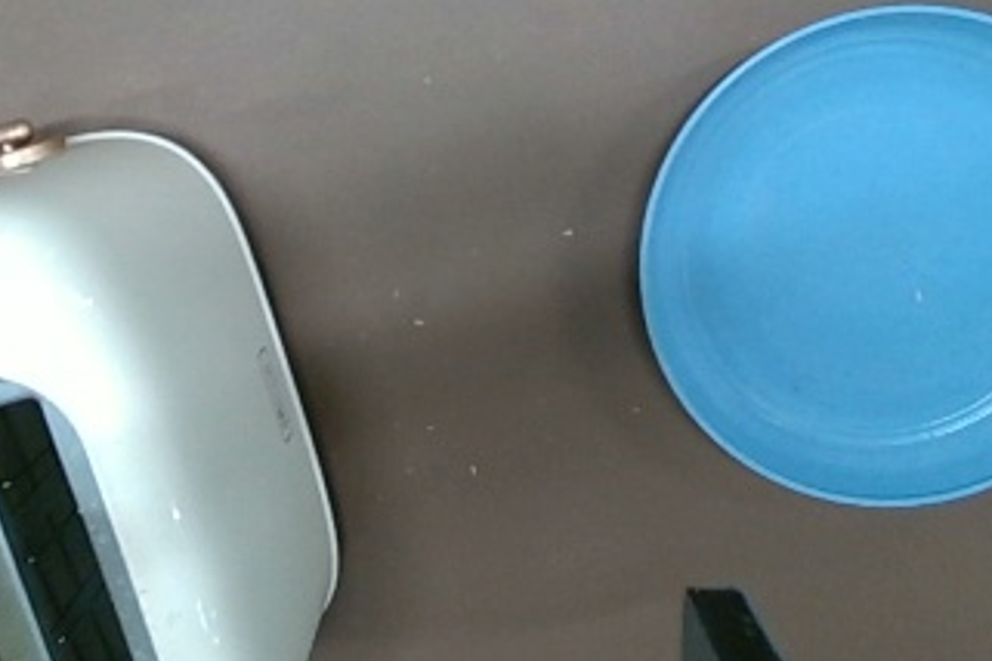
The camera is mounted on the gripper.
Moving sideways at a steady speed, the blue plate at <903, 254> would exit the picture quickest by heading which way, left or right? Right
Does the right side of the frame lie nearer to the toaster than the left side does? No
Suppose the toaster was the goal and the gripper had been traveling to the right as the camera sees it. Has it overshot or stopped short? Overshot
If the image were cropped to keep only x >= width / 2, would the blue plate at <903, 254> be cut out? No
